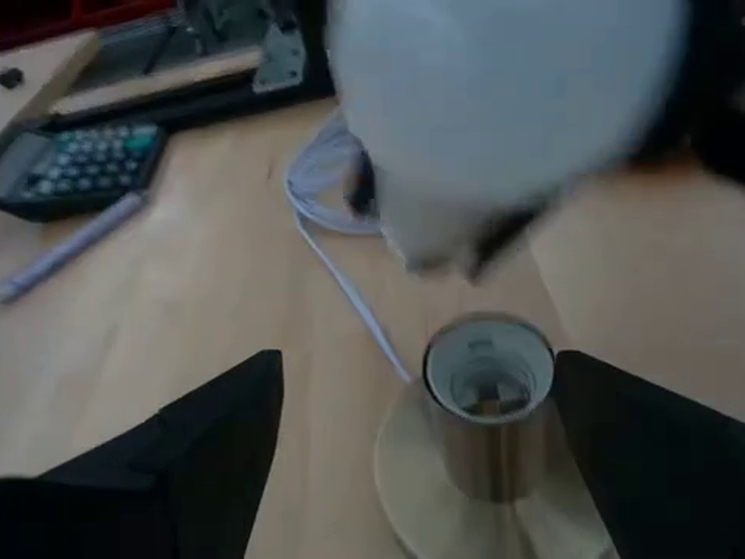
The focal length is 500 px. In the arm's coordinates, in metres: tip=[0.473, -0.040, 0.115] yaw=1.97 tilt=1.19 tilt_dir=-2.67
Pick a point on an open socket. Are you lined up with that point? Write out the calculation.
Open socket: pixel (488, 396)
Going straight down, the gripper lands at: (456, 542)
Error right in the picture: about 0.016 m
Error up in the picture: about 0.020 m
Picture right, in the arm's axes = (cos(yaw), sin(yaw)) = (cos(1.97), sin(1.97)) = (-0.389, 0.921)
Picture up, in the arm's axes = (-sin(yaw), cos(yaw)) = (-0.921, -0.389)
Move = error right * picture right + error up * picture up = 0.016 * (-0.389, 0.921) + 0.020 * (-0.921, -0.389) = (-0.025, 0.007) m
Goal = tip + move = (0.473, -0.040) + (-0.025, 0.007) = (0.448, -0.033) m
Length of the move = sqrt((-0.025)^2 + 0.007^2) = 0.026 m
Lined up (within 0.02 m)? 0.026 >= 0.02, so no
